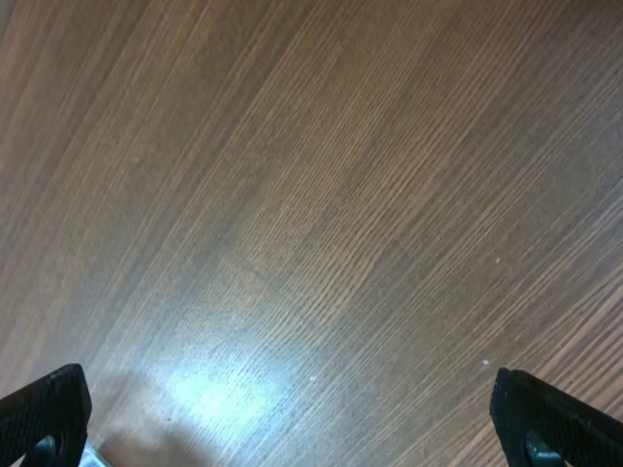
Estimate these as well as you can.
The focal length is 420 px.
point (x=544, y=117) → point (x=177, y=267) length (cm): 28
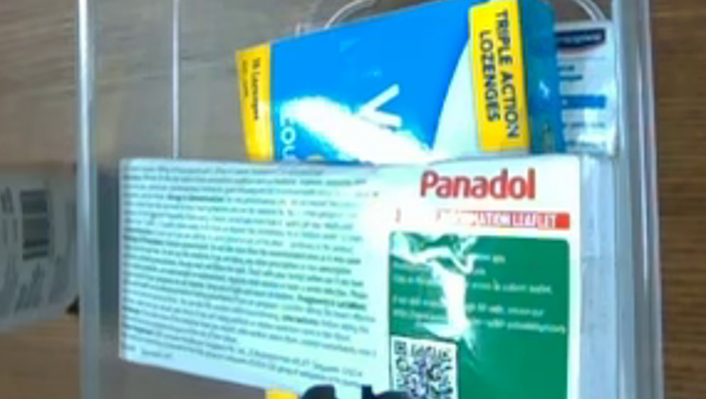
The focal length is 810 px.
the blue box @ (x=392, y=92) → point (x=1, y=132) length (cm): 21
